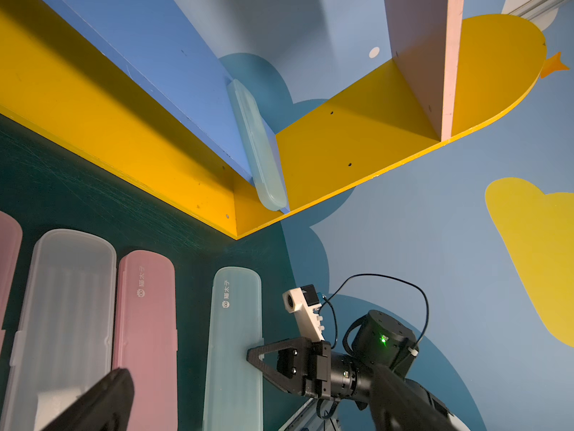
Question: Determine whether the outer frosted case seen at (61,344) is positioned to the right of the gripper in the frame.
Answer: No

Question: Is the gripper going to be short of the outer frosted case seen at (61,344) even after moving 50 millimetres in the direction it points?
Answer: Yes

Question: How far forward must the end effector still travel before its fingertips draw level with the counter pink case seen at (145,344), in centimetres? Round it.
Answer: 14 centimetres

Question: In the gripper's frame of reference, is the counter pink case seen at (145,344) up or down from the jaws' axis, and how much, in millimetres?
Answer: Down by 150 millimetres

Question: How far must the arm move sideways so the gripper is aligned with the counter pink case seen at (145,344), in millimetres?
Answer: Left by 126 millimetres

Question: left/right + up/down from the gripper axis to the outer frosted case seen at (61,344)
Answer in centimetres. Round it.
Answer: Left by 18 centimetres; down by 10 centimetres

